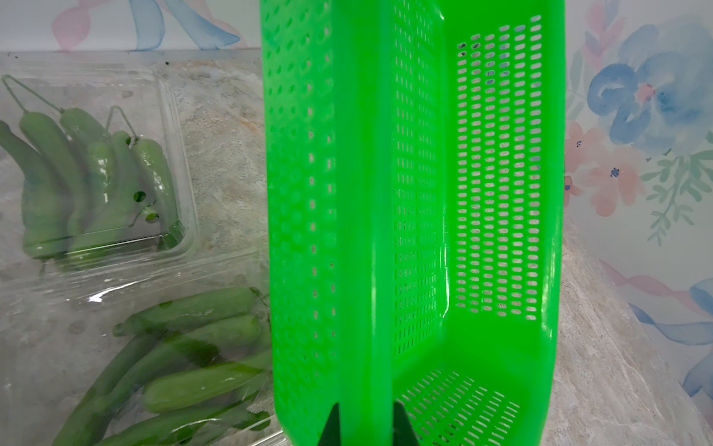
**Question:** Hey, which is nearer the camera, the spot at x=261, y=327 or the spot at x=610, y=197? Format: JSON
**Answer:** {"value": "spot at x=261, y=327"}

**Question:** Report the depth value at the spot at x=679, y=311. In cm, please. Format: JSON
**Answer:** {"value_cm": 38.8}

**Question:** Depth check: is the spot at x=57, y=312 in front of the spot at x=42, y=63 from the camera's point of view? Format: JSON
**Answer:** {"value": true}

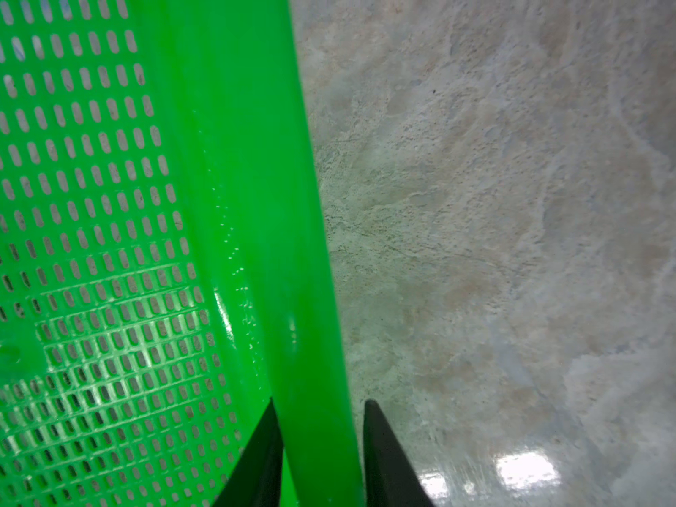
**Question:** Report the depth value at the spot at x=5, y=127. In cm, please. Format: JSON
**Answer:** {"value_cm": 11.5}

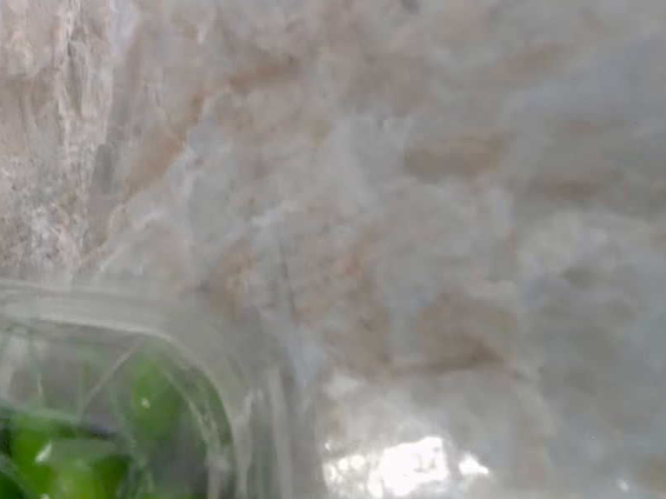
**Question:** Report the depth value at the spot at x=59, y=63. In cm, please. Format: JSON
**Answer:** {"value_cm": 13.0}

